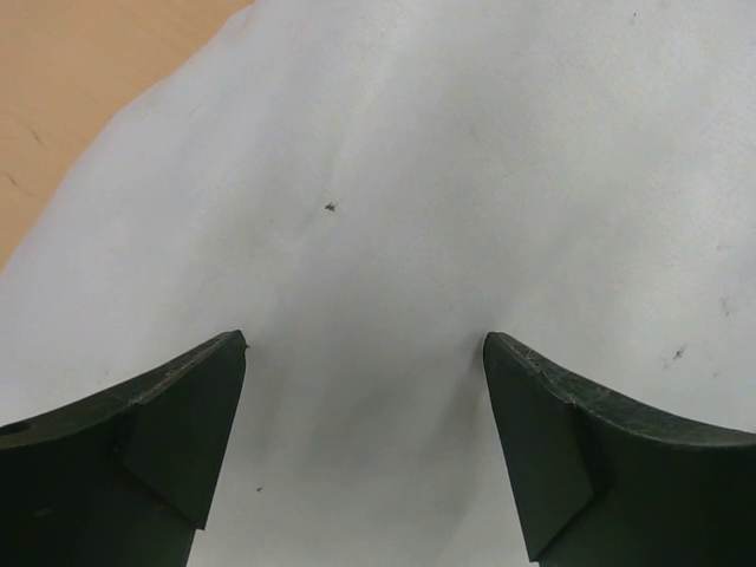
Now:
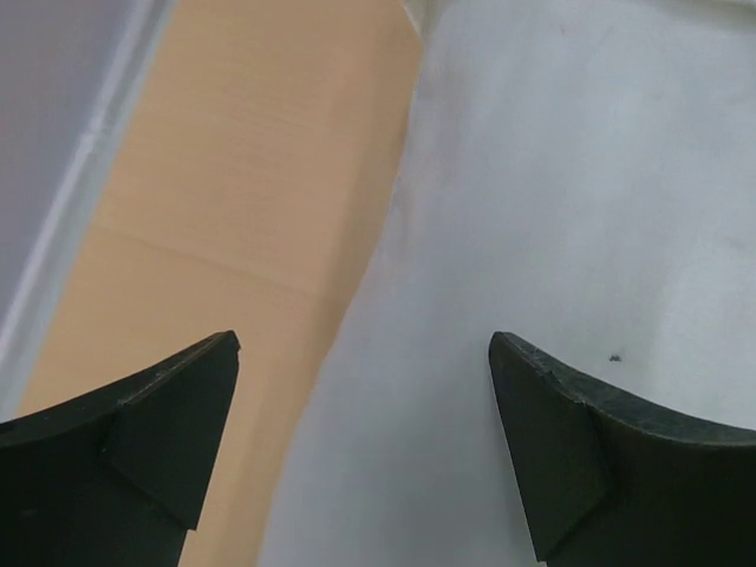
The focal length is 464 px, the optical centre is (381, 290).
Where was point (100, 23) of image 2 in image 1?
out of view
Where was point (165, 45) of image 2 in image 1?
out of view
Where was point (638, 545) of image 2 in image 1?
on the gripper
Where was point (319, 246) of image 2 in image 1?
out of view
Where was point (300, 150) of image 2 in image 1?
out of view
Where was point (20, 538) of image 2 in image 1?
on the gripper
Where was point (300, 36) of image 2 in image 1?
out of view
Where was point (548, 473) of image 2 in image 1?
on the gripper
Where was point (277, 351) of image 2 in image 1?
out of view
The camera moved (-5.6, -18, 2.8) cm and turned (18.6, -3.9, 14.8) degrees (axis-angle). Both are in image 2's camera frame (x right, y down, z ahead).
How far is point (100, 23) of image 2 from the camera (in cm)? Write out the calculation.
In image 1: out of view, so can't triangulate
Estimated depth ≈ 33.9 cm
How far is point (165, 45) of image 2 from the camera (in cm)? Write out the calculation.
In image 1: out of view, so can't triangulate
Estimated depth ≈ 33.8 cm
